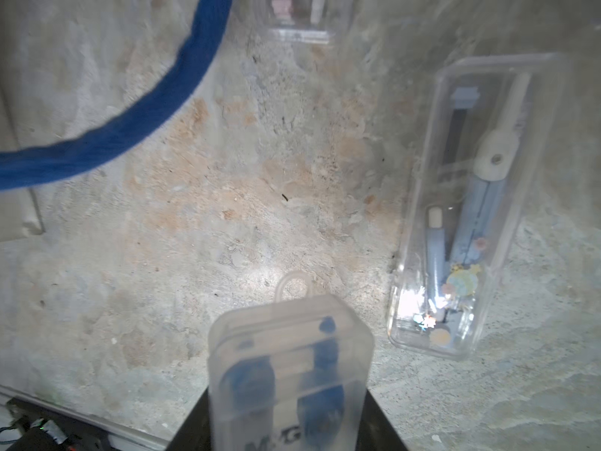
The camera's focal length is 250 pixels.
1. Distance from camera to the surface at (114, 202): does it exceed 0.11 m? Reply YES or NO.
YES
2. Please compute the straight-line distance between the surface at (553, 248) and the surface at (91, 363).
about 43.5 cm
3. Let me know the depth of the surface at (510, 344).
about 15.5 cm
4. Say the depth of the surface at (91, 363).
about 28.5 cm
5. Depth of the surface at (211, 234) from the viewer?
about 18.6 cm
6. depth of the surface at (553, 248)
about 13.6 cm
